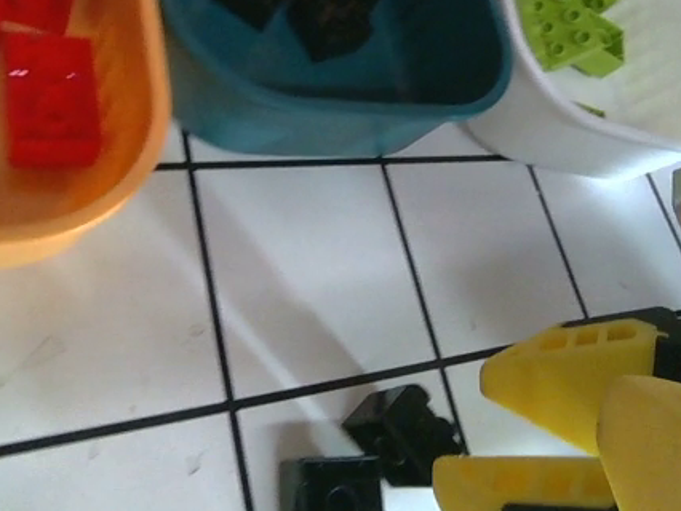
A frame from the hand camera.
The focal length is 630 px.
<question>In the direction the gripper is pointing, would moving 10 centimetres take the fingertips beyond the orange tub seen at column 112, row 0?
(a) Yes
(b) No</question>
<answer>(b)</answer>
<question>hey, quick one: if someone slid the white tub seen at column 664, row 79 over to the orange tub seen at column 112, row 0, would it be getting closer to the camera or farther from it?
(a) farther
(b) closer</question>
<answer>(b)</answer>
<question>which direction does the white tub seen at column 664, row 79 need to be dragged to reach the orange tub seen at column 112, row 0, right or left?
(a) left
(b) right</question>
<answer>(a)</answer>
